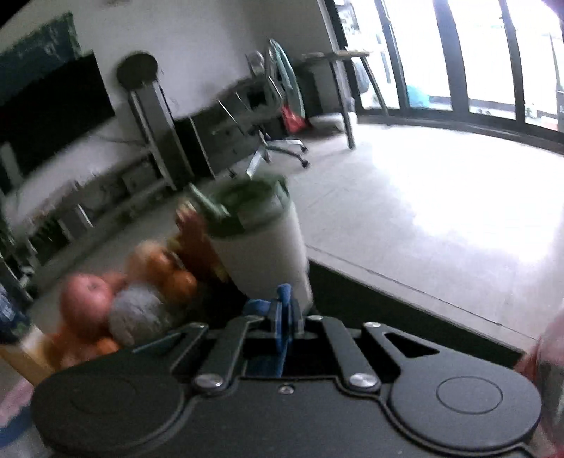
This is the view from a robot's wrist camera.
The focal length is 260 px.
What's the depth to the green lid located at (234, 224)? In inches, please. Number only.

9.0

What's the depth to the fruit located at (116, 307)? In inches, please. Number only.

10.4

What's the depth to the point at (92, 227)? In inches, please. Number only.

63.5

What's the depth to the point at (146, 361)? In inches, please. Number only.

2.4

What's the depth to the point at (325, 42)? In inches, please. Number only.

73.4

